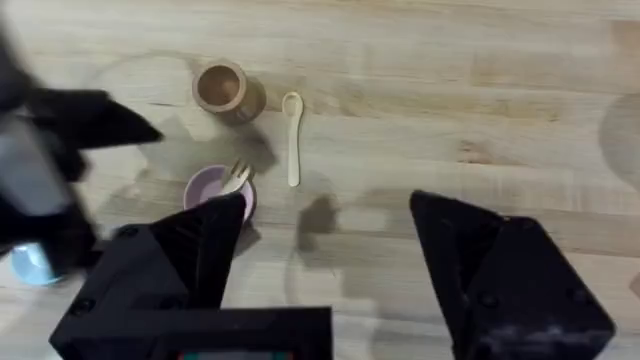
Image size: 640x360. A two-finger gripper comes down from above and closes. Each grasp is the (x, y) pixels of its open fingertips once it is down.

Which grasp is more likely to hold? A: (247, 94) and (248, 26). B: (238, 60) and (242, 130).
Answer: B

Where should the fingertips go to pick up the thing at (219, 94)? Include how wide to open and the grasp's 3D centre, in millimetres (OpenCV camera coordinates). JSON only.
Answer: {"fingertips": [[202, 120], [254, 73]], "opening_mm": 79, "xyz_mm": [-107, -88, 409]}

